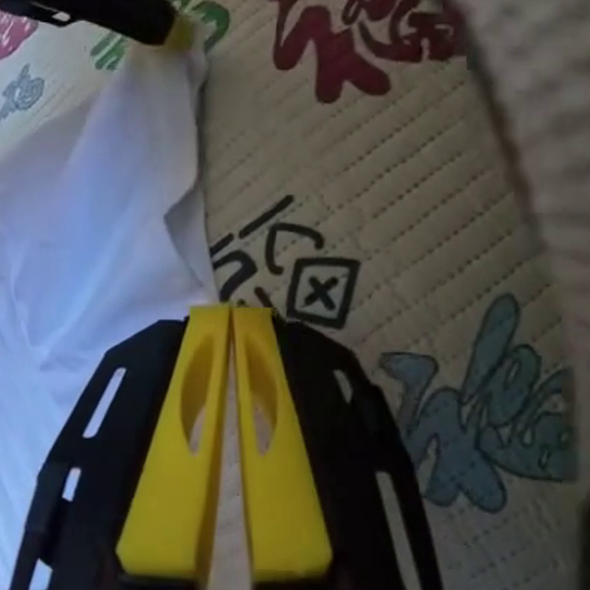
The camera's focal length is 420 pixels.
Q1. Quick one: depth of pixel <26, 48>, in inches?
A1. 9.9 inches.

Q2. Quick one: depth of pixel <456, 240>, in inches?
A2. 6.0 inches.

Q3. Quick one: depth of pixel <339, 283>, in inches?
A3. 6.3 inches.

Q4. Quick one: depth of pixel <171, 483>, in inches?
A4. 2.6 inches.

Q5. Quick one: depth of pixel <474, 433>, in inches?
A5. 5.4 inches.

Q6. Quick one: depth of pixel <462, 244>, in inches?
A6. 6.0 inches.

